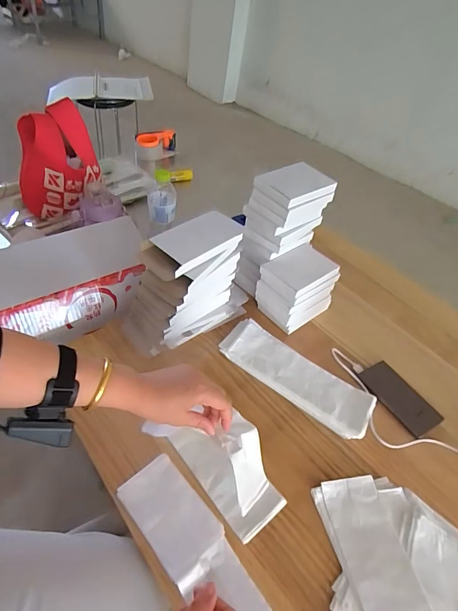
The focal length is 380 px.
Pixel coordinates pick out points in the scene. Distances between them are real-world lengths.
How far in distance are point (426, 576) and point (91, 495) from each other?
830 millimetres

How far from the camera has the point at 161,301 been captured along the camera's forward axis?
0.610m

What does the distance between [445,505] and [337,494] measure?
15.4cm

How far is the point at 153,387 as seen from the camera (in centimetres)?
47.4

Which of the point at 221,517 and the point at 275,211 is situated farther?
the point at 275,211

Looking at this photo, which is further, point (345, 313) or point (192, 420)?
point (345, 313)

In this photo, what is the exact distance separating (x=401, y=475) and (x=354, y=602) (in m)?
0.185

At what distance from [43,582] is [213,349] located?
40.6 centimetres

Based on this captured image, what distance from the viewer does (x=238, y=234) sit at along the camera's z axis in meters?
0.653

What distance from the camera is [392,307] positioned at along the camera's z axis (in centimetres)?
81.2

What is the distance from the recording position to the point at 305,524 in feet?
1.772

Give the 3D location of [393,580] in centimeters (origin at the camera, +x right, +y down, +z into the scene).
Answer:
(19.2, 32.8, 50.0)

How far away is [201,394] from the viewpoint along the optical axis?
0.470 m

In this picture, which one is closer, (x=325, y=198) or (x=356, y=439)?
(x=356, y=439)

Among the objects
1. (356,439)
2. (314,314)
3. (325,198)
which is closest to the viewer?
(356,439)

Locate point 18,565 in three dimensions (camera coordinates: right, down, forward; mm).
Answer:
(-243, 294, 432)

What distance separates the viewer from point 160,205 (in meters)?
0.834

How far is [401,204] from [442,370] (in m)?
1.567

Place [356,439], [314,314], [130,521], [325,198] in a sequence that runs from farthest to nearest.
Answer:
[314,314] > [325,198] > [356,439] > [130,521]

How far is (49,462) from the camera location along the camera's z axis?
1067mm

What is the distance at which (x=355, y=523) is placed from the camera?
54.6cm

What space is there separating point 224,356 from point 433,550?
387mm

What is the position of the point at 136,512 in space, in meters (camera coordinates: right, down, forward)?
(-0.125, 0.269, 0.507)
